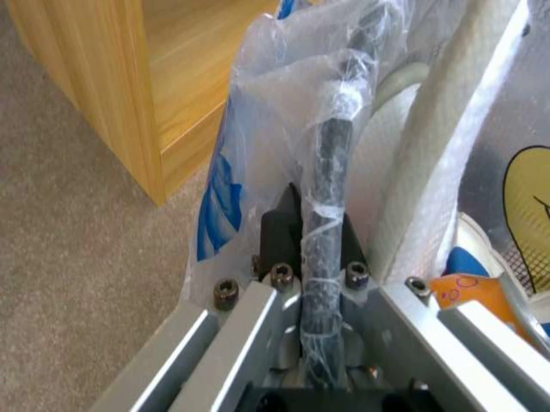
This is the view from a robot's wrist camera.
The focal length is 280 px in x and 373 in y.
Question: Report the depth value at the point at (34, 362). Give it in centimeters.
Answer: 34.1 centimeters.

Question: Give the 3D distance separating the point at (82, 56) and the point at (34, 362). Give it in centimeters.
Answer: 30.5 centimeters.

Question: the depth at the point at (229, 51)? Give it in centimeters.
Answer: 53.5 centimeters.

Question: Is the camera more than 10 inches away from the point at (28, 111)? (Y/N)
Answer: Y.

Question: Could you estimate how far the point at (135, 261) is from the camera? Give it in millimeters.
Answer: 419 millimeters.

